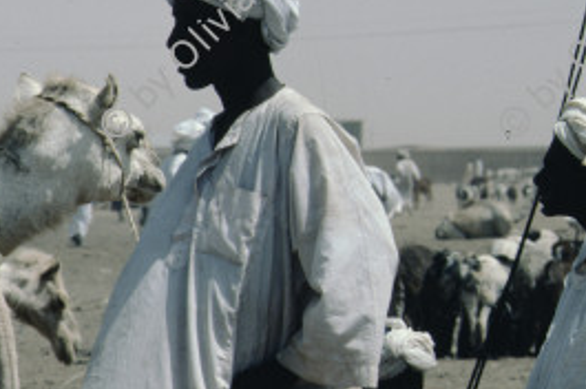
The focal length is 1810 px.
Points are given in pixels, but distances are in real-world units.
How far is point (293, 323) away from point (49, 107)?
17.6ft

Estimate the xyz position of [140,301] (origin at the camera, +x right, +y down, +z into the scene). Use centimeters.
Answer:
(-39, 28, 464)

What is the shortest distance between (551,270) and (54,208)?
8.00m

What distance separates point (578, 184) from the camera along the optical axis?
556 centimetres

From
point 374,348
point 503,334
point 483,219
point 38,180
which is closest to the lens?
point 374,348

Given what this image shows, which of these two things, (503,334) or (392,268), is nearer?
(392,268)

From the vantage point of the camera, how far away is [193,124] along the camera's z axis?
19949mm

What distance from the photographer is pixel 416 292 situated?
16.9 m

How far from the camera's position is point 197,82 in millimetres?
4687

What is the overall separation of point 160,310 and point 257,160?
0.46m

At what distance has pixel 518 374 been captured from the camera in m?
15.1

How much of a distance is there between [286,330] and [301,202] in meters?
0.35

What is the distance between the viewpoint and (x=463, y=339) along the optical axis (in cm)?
1693

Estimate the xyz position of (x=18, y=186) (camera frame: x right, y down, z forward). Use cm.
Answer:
(-148, -4, 971)

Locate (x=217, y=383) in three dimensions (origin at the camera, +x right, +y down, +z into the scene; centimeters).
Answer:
(-19, 48, 454)

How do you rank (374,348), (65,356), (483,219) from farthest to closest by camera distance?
(483,219) > (65,356) > (374,348)

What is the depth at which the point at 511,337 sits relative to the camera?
55.1 ft

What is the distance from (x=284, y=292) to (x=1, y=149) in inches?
212

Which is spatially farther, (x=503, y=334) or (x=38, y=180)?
(x=503, y=334)

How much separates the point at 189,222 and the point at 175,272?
14 centimetres

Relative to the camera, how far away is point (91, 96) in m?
9.82

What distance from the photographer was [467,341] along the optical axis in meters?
16.9
